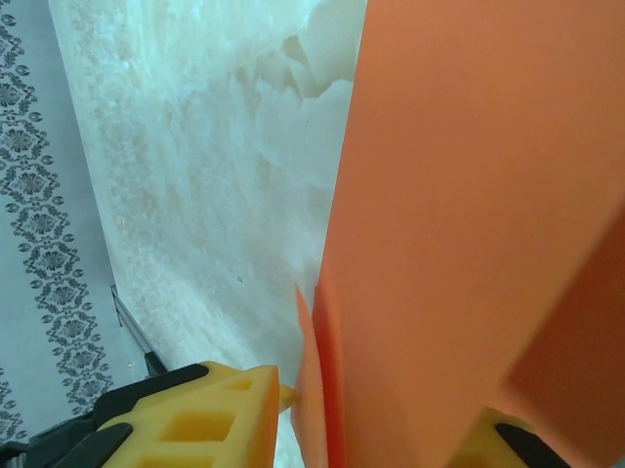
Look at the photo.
Question: distance from camera to pixel <239, 250>? Tell me briefly.
Answer: Pixel <239, 250> has a depth from the camera of 20 cm.

Question: distance from camera to pixel <428, 127>? Tell me briefly.
Answer: Pixel <428, 127> has a depth from the camera of 9 cm.

Question: distance from camera to pixel <380, 315>? Tell me briefly.
Answer: Pixel <380, 315> has a depth from the camera of 12 cm.

Question: distance from camera to pixel <467, 221>? Tell me briefly.
Answer: Pixel <467, 221> has a depth from the camera of 9 cm.

Question: distance from camera to pixel <407, 80>? Tell me briefly.
Answer: Pixel <407, 80> has a depth from the camera of 9 cm.

Question: distance from camera to pixel <296, 89>? Tell me briefly.
Answer: Pixel <296, 89> has a depth from the camera of 13 cm.

Question: Please tell me the depth of pixel <611, 261> as seen from the camera. Tell me briefly.
Answer: The distance from the camera to pixel <611, 261> is 7 cm.

